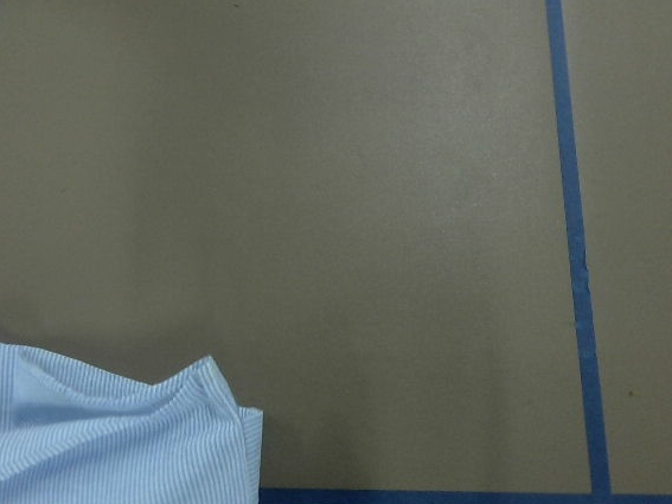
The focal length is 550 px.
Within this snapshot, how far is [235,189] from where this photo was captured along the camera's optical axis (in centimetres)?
34.9

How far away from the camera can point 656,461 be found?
294 mm

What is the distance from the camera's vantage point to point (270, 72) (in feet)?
1.211

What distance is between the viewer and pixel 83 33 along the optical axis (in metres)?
0.387

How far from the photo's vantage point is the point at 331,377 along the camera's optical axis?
0.315 meters

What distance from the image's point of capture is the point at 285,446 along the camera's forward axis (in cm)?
30.7

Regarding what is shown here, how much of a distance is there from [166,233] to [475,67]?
0.226 meters

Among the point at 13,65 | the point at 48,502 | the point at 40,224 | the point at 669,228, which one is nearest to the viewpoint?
the point at 48,502

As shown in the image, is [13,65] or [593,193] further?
[13,65]

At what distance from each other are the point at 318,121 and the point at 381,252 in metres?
0.097

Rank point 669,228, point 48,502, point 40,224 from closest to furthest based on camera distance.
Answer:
point 48,502 < point 669,228 < point 40,224

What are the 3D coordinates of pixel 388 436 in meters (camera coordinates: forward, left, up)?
(0.305, -0.029, -0.103)

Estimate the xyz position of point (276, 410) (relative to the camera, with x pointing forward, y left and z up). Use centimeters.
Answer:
(31.2, 3.4, -9.1)

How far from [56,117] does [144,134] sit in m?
0.065

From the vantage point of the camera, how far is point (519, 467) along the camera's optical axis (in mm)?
297

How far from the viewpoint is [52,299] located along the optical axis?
0.338 meters

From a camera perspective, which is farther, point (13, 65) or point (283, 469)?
point (13, 65)

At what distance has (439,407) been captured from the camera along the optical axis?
30.7cm

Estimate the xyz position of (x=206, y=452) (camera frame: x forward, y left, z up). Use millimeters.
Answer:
(293, 70, -108)

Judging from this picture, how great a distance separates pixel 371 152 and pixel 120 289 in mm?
179

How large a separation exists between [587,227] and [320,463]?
8.15 inches

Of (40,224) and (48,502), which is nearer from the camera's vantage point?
(48,502)

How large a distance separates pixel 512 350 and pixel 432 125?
0.147 metres
